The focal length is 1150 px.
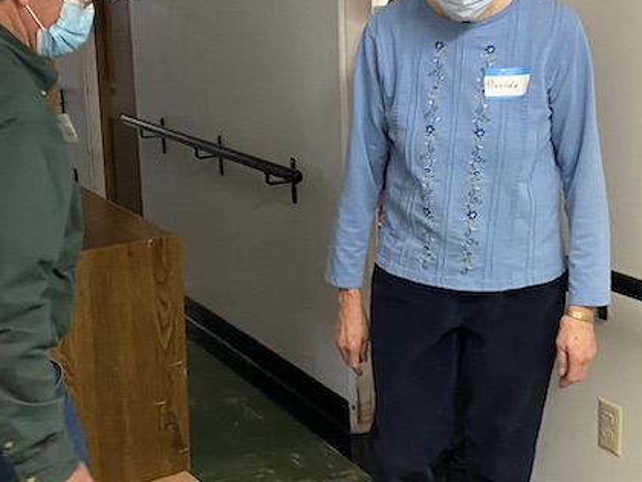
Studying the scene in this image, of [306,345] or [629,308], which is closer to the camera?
[629,308]

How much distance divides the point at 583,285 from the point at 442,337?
0.91 feet

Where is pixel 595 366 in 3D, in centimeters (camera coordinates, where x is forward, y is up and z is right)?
(255, -27, 60)

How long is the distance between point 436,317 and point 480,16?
1.84 ft

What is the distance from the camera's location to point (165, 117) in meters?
4.69

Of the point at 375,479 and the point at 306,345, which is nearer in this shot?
the point at 375,479

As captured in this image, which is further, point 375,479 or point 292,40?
point 292,40

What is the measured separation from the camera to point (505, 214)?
83.1 inches

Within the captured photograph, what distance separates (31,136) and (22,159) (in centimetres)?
4

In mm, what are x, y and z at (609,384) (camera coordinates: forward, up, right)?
(2518, -310, 619)

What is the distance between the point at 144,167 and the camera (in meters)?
5.07

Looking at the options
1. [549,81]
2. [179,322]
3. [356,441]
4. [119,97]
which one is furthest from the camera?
[119,97]

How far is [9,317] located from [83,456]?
1.19ft

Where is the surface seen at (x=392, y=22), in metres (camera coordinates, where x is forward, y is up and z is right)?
(2.18, 0.41, 0.13)

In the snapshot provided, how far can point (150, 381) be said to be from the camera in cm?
278

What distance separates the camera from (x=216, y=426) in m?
3.62

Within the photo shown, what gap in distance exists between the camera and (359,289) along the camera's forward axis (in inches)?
91.3

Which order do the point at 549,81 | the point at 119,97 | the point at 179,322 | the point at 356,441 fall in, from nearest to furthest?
the point at 549,81 < the point at 179,322 < the point at 356,441 < the point at 119,97

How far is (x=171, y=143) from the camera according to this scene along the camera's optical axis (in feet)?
15.5

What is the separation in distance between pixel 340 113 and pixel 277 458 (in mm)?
1026

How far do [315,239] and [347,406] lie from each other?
53cm

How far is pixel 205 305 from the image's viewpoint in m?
4.54

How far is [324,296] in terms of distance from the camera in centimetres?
362
